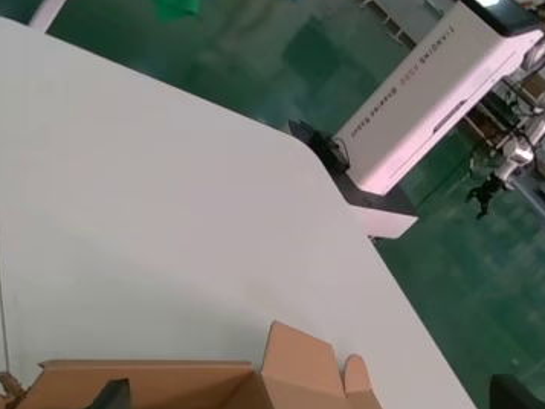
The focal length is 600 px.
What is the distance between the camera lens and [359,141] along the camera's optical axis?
90.02 inches

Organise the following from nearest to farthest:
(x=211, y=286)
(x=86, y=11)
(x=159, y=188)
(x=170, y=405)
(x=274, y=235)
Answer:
(x=170, y=405), (x=211, y=286), (x=159, y=188), (x=274, y=235), (x=86, y=11)

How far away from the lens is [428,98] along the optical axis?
2116 mm

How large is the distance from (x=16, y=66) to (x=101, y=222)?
0.216 metres

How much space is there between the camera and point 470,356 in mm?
2608

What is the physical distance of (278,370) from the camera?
0.485m

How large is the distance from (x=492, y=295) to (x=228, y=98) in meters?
1.758

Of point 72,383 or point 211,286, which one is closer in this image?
point 72,383

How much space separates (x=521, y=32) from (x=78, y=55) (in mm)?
1685

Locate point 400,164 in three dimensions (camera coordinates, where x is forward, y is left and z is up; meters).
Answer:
(2.250, -0.486, 0.155)

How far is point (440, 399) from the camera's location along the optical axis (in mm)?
708

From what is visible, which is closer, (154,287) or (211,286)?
(154,287)

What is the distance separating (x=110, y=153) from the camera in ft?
2.099

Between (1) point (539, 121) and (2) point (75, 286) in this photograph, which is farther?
(1) point (539, 121)

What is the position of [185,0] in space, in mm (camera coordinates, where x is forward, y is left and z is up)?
(1763, 261, 613)

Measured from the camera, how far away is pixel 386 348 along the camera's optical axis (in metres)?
0.717

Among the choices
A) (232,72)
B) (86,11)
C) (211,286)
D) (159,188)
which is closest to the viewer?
(211,286)

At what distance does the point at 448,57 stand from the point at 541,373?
5.538ft

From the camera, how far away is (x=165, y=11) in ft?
5.836

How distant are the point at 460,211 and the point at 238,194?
3451mm

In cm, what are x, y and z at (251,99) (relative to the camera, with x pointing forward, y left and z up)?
(305.1, 10.8, 53.9)

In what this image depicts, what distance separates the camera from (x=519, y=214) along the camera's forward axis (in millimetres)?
4689

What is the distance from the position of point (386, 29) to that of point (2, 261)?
5863mm
